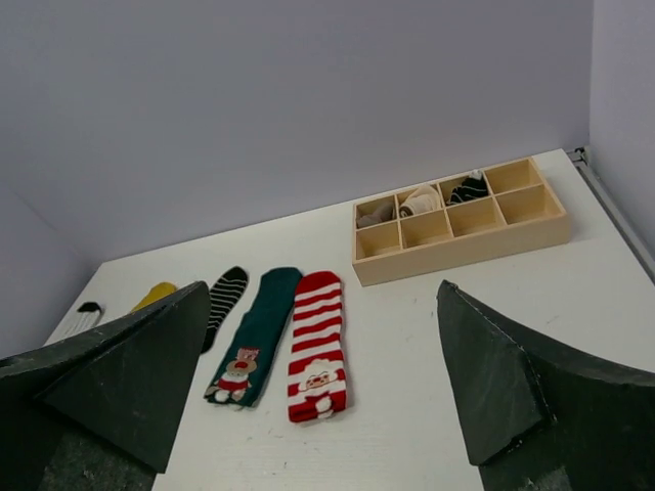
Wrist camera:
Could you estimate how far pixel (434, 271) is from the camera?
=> ~62.1 cm
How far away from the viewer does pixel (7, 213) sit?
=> ~89.9 cm
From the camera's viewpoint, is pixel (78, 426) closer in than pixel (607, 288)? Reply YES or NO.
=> YES
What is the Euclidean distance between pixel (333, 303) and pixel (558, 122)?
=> ~50.8 cm
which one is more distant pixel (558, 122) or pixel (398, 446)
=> pixel (558, 122)
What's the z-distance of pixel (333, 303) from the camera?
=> ~63.9 cm
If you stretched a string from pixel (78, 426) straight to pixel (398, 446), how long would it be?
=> ~44.2 cm
